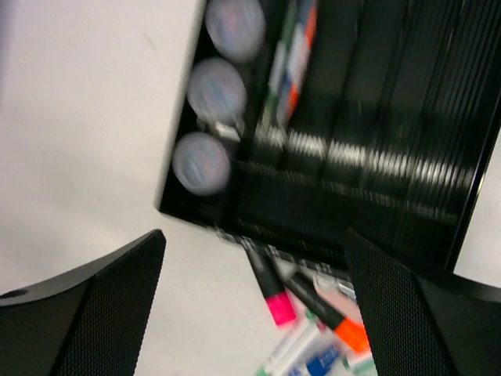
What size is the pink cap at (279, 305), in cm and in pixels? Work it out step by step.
Real size ≈ 3.2 cm
Endpoints: (275, 295), (287, 322)
Apparent size = √((287 − 275)² + (322 − 295)²) = 30 px
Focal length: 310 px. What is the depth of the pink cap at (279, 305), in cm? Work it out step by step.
Depth = focal length × real size / apparent size = 310 × 3.2 / 30 = 33.1 cm
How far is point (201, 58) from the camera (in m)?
0.339
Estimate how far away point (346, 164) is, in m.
0.315
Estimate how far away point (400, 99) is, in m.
0.296
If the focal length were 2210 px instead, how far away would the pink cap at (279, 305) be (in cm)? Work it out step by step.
Depth = focal length × real size / apparent size = 2210 × 3.2 / 30 = 235.7 cm
